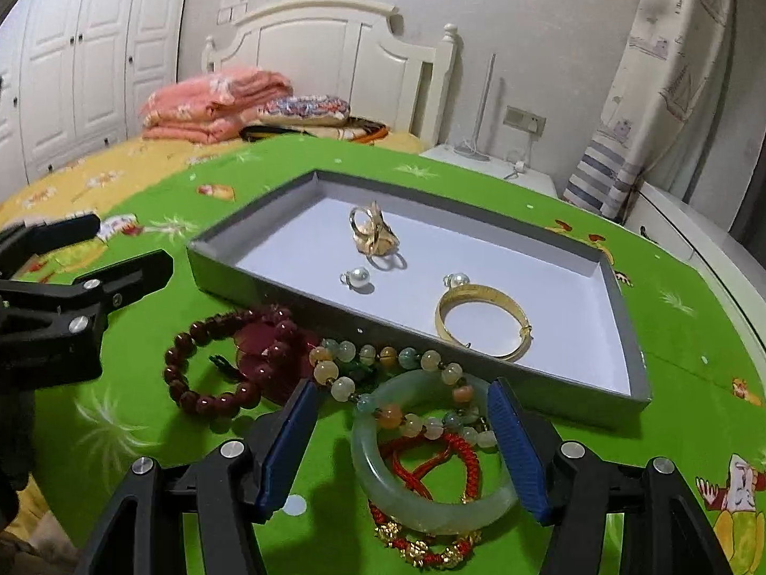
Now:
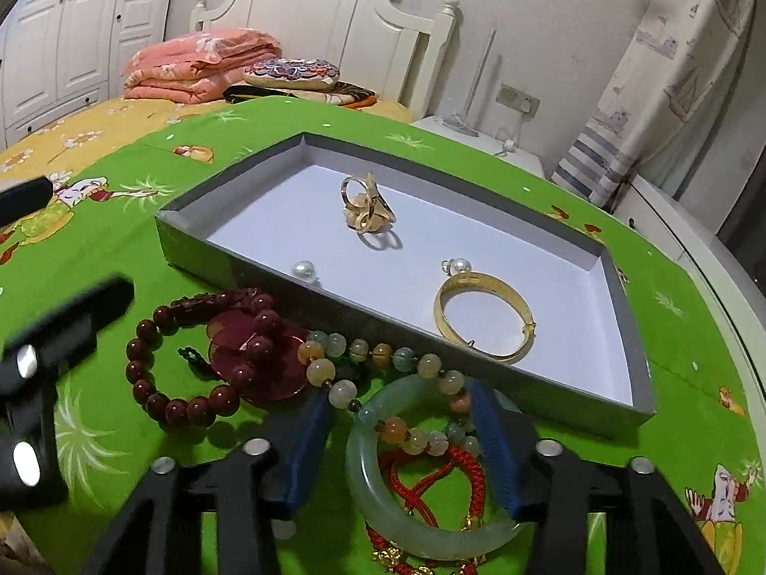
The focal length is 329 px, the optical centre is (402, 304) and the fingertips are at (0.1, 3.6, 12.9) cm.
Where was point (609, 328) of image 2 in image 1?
[608, 328]
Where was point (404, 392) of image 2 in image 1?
[406, 385]
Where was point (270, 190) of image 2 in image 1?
[288, 223]
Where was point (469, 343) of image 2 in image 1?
[466, 345]
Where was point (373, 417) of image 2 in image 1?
[369, 405]
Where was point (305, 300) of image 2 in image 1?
[321, 314]
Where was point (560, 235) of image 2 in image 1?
[561, 246]
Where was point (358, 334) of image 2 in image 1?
[367, 341]
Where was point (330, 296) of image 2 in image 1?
[343, 309]
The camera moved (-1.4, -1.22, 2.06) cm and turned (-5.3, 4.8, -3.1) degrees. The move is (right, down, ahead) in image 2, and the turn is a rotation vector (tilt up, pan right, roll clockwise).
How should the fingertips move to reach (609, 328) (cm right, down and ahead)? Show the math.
Match in image 1: (608, 328)
Lens distortion: noticeable, but triangulation still works here
Corrected for the turn = (608, 328) rotated by (5.3, -4.8, 3.1) degrees = (570, 307)
Shift in x = 570 − 609 = -39 px
Pixels from centre = 570 − 402 = 168 px
Depth = (focal length × move right − pixels from centre × move ahead) ÷ shift = (329 × (-1.4) − 168 × 2.06) ÷ (-39) = (-460.6 − 346.08) ÷ (-39) = -806.68 ÷ (-39) = 20.7 cm
Right of the camera ≈ 15.2 cm
Down from the camera ≈ 1.8 cm
From the fingertips = (right, down, depth) − fingertips = (15.2, 1.8, 20.7) − (0.1, 3.6, 12.9) = (15.1, -1.8, 7.8) cm
Between the fingers? no
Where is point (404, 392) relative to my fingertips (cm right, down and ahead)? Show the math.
Match in image 1: (406, 385)
Lens distortion: small
Corrected for the turn = (406, 385) rotated by (5.3, -4.8, 3.1) degrees = (375, 353)
Shift in y = 353 − 392 = -39 px
Pixels from centre = 353 − 304 = 49 px
Depth = (focal length × move down − pixels from centre × move ahead) ÷ shift = (329 × (-1.22) − 49 × 2.06) ÷ (-39) = (-401.38 − 100.94) ÷ (-39) = -502.32 ÷ (-39) = 12.9 cm
Right of the camera = (x − centre x) × depth ÷ focal length = (404 − 402) × 12.9 ÷ 329 = 0.1 cm
Down from the camera = (y − centre y) × depth ÷ focal length = (392 − 304) × 12.9 ÷ 329 = 3.5 cm
From the fingertips = (right, down, depth) − fingertips = (0.1, 3.5, 12.9) − (0.1, 3.6, 12.9) = (0.0, -0.1, 0.0) cm
Between the fingers? yes
